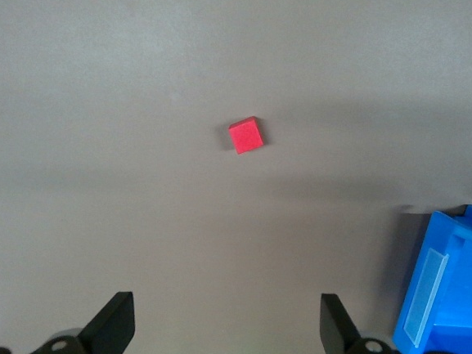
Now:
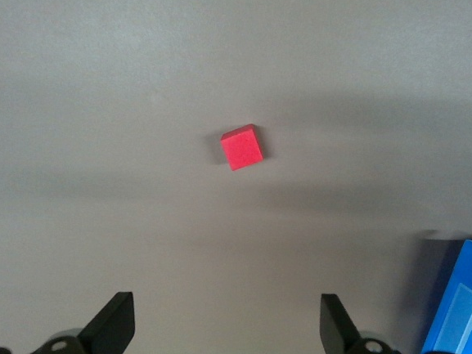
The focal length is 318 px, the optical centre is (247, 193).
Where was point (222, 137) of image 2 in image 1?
[230, 127]
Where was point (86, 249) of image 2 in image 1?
[114, 225]
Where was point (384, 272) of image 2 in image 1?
[367, 243]
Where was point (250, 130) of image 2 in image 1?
[252, 121]
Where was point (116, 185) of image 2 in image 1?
[141, 169]
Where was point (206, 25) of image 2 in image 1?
[216, 36]
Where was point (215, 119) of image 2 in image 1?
[223, 113]
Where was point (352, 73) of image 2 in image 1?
[336, 74]
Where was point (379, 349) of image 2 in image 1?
on the gripper
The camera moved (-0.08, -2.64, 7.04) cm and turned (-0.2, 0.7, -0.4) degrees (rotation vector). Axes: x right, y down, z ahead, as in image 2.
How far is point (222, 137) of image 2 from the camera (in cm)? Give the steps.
In image 1: (230, 127)
Lens distortion: small
Corrected for the turn = (230, 127) rotated by (0.2, -0.7, 0.4) degrees = (227, 126)
Parallax in y = 126 − 137 = -11 px
Pixels from centre = 126 − 193 = -67 px
Depth = (focal length × move down − pixels from centre × move ahead) ÷ parallax = (318 × (-2.64) − (-67) × 7.04) ÷ (-11) = (-839.52 − (-471.68)) ÷ (-11) = -367.84 ÷ (-11) = 33.4 cm
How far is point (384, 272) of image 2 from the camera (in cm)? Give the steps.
In image 1: (367, 243)
Lens distortion: small
Corrected for the turn = (367, 243) rotated by (0.2, -0.7, 0.4) degrees = (362, 242)
Parallax in y = 242 − 272 = -30 px
Pixels from centre = 242 − 193 = 49 px
Depth = (focal length × move down − pixels from centre × move ahead) ÷ parallax = (318 × (-2.64) − 49 × 7.04) ÷ (-30) = (-839.52 − 344.96) ÷ (-30) = -1184.48 ÷ (-30) = 39.5 cm
